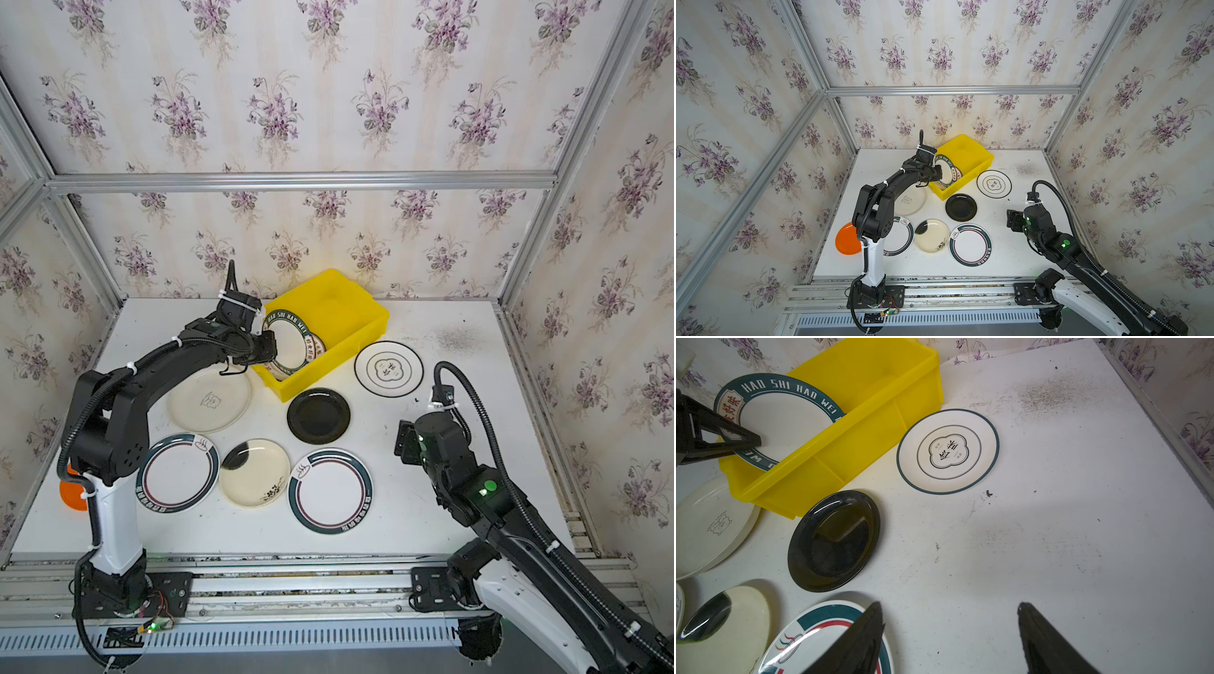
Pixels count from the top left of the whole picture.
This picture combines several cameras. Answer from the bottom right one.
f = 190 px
How far forward is the green-rimmed plate seen at (783,414), measured from the fingertips along where the gripper points?
A) 52.0 cm B) 15.5 cm C) 8.5 cm D) 28.4 cm
D
Lateral offset, tool tip to the green-rimmed plate seen at (783,414)?
A) right: 27.0 cm B) left: 27.0 cm
B
As seen by the hand camera, should the hand move up or down to line up on the green-rimmed plate seen at (783,414)?
A) down B) up
B
